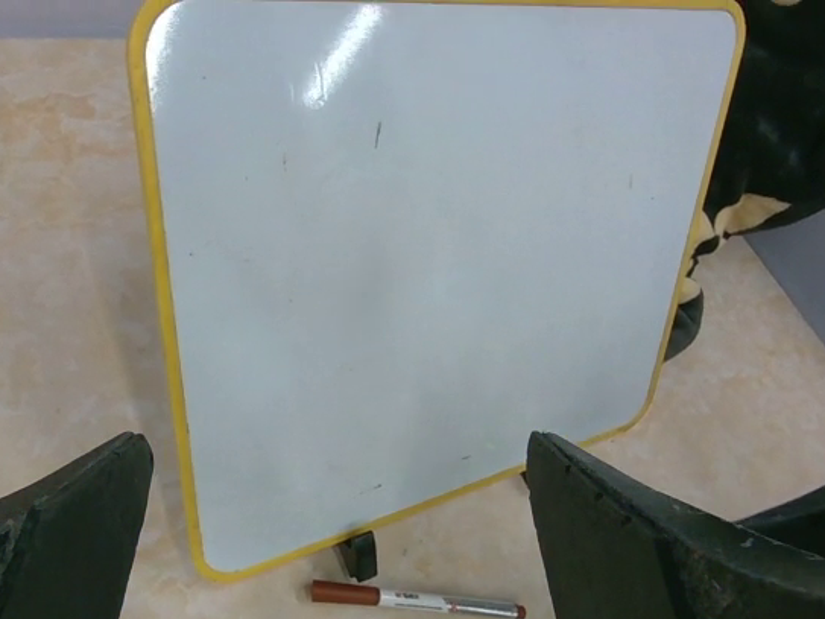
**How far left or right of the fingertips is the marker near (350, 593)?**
Right by 0.8 cm.

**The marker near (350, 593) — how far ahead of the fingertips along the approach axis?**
About 6.3 cm.

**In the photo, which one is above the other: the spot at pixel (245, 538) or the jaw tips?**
The jaw tips.

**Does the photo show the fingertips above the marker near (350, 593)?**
Yes.

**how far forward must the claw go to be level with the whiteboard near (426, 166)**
About 18.4 cm.

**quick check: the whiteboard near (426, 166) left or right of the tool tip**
Right.

